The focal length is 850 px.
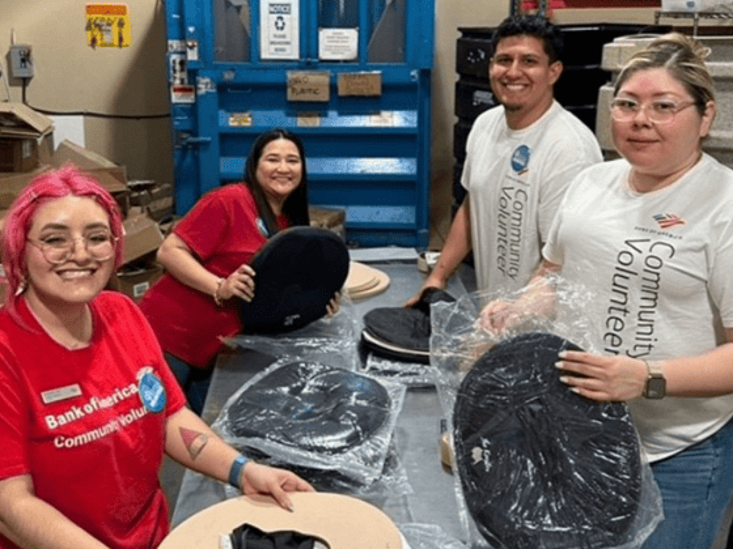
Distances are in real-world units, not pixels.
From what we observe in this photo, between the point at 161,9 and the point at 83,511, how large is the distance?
3952 millimetres

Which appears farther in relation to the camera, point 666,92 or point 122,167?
point 122,167

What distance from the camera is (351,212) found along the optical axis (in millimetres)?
4285

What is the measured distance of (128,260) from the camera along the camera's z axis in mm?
3940

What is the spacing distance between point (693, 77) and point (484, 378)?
24.4 inches

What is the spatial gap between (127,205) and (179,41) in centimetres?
85

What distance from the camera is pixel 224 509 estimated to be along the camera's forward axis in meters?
1.38

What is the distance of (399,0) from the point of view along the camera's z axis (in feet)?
13.2

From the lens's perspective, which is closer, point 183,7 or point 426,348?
point 426,348

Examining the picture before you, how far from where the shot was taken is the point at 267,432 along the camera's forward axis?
164cm

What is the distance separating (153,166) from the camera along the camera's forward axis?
16.4 feet

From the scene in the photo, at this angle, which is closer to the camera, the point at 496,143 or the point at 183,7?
the point at 496,143

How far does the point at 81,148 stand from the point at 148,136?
459mm

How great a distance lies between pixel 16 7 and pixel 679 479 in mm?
4490

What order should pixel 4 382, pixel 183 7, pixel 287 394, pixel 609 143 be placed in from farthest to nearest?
pixel 183 7
pixel 609 143
pixel 287 394
pixel 4 382

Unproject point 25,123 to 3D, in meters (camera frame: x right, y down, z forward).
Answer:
(-1.64, -0.73, 4.08)

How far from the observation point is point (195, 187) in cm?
422

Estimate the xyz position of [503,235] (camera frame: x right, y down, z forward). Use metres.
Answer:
(0.37, -0.10, 2.30)

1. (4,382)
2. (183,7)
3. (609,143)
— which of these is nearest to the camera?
(4,382)

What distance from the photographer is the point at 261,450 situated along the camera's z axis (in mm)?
1596

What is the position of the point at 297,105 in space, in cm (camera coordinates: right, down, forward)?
(-33, -82, 412)

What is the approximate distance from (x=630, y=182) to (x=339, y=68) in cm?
270

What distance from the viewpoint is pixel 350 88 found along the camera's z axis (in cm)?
406
